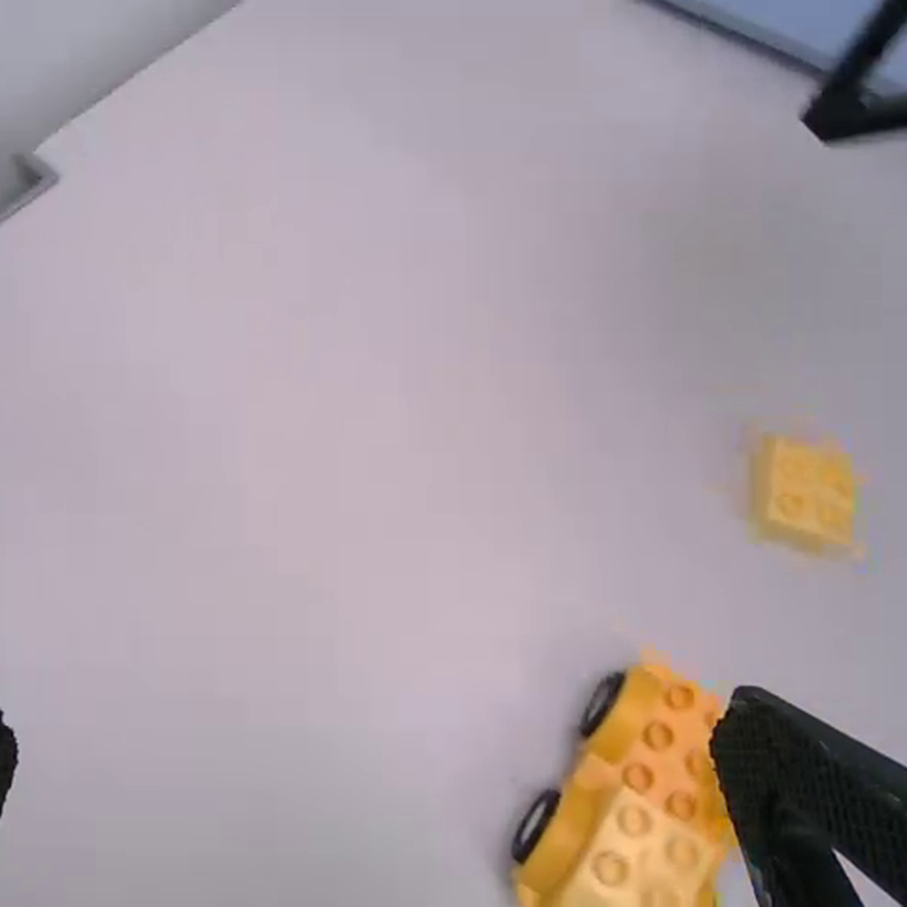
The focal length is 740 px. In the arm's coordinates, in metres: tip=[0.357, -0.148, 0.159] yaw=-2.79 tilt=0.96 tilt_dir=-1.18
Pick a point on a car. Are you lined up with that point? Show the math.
Car: pixel (641, 775)
Where the gripper would land if lowered vertically: (393, 816)
Gap right in the picture ≈ 0.085 m
Gap up in the picture ≈ 0.010 m
Picture right, in the arm's axes = (cos(yaw), sin(yaw)) = (cos(-2.79), sin(-2.79)) = (-0.939, -0.344)
Picture up, in the arm's axes = (-sin(yaw), cos(yaw)) = (0.344, -0.939)
Move = gap right * picture right + gap up * picture up = 0.085 * (-0.939, -0.344) + 0.010 * (0.344, -0.939) = (-0.076, -0.039) m
Goal = tip + move = (0.357, -0.148) + (-0.076, -0.039) = (0.281, -0.187) m
Length of the move = sqrt((-0.076)^2 + (-0.039)^2) = 0.085 m
Lined up (within 0.02 m)? 0.085 >= 0.02, so no
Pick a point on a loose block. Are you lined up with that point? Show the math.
Loose block: pixel (809, 492)
Where the gripper would land if lowered vertically: (393, 816)
Gap right in the picture ≈ 0.169 m
Gap up in the picture ≈ 0.114 m
Picture right, in the arm's axes = (cos(yaw), sin(yaw)) = (cos(-2.79), sin(-2.79)) = (-0.939, -0.344)
Picture up, in the arm's axes = (-sin(yaw), cos(yaw)) = (0.344, -0.939)
Move = gap right * picture right + gap up * picture up = 0.169 * (-0.939, -0.344) + 0.114 * (0.344, -0.939) = (-0.119, -0.165) m
Goal = tip + move = (0.357, -0.148) + (-0.119, -0.165) = (0.238, -0.313) m
Length of the move = sqrt((-0.119)^2 + (-0.165)^2) = 0.203 m
Lined up (within 0.02 m)? 0.203 >= 0.02, so no
